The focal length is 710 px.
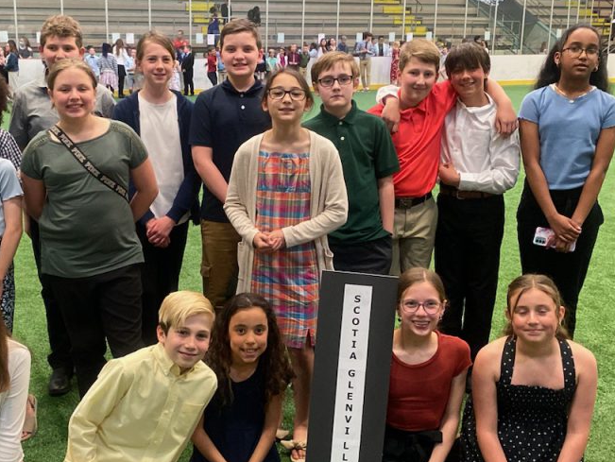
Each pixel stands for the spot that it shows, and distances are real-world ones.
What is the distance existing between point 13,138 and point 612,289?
397cm

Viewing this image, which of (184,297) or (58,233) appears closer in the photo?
(184,297)

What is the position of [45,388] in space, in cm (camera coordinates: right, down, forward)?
(-131, 79, 343)

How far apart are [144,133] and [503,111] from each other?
1.63 m

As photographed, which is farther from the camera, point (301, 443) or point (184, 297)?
point (301, 443)

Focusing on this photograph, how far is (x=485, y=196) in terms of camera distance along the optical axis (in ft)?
11.0

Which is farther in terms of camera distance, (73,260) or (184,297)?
(73,260)

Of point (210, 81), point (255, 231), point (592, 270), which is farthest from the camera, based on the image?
point (210, 81)

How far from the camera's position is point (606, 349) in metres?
4.08

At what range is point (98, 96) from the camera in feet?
10.7

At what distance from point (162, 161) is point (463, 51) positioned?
4.71 feet

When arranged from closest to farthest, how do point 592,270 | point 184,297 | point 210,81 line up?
point 184,297, point 592,270, point 210,81

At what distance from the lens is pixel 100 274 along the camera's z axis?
2738 mm

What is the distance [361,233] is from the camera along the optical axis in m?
3.00

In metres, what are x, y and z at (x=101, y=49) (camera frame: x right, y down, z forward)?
(-5.62, -4.96, 18.86)

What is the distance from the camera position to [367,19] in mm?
25099

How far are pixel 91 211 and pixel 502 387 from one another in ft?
5.47

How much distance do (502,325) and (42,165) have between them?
9.53ft

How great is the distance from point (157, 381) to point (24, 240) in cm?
455

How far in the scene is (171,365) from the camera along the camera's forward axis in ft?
7.45

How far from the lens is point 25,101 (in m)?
3.24

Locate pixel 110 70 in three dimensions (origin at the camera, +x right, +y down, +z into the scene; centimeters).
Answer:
(-467, -380, 1636)

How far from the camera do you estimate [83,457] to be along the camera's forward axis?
7.18 feet
